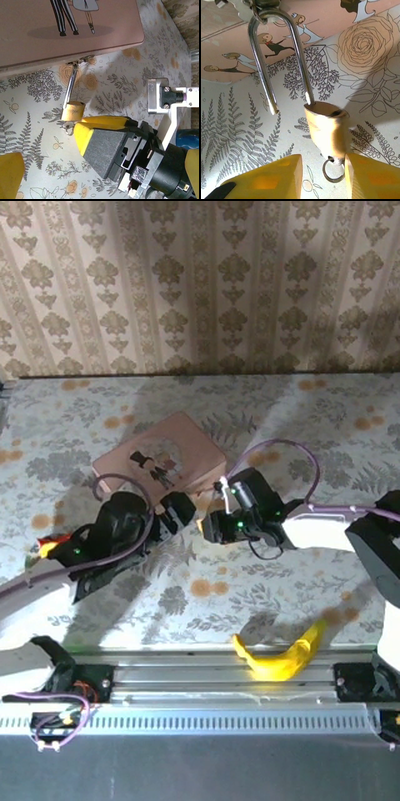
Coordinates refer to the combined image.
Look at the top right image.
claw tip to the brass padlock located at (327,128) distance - 2.0 cm
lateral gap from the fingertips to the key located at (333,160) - right 0.7 cm
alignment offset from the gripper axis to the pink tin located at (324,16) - right 0.1 cm, up 7.0 cm
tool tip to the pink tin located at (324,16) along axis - 4.9 cm
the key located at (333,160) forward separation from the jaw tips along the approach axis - 1.3 cm
